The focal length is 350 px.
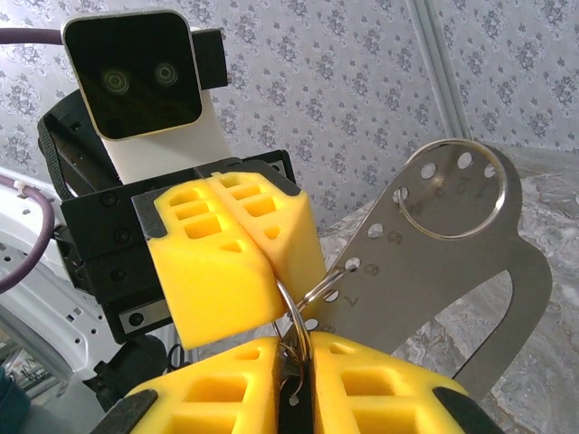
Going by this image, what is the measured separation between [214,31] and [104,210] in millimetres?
84

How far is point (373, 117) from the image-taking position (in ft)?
2.585

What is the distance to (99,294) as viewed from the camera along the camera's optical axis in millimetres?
140

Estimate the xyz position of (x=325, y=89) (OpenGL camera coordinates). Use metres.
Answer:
(0.072, 0.267, -0.739)

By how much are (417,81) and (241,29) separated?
1.328ft

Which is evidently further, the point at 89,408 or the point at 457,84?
the point at 457,84

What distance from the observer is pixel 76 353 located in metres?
0.393

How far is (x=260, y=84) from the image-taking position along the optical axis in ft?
2.291

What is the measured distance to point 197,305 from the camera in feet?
0.298

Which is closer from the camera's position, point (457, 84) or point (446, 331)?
point (446, 331)

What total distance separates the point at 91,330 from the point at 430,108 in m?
0.794

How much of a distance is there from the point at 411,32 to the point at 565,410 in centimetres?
72.7

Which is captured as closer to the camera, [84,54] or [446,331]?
[84,54]

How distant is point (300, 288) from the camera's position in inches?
3.57

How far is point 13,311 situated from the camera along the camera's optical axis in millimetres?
381

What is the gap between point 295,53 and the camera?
2.303ft

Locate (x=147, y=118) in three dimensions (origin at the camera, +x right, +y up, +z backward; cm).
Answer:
(-5.7, 4.0, -14.1)

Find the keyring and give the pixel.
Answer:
(291, 312)
